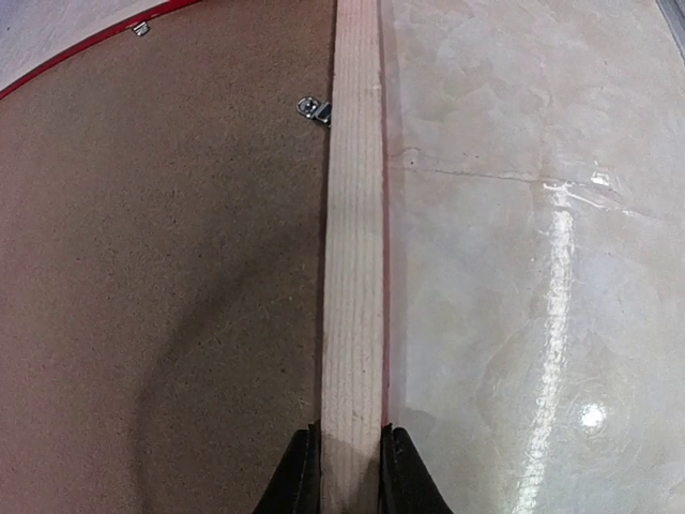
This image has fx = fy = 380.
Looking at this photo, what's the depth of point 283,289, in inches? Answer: approx. 4.5 in
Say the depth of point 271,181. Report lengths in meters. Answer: approx. 0.125 m
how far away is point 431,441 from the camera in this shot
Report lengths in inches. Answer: approx. 4.0 in
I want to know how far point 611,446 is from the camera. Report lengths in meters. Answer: approx. 0.087 m
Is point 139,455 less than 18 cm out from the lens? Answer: yes
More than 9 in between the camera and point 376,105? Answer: no
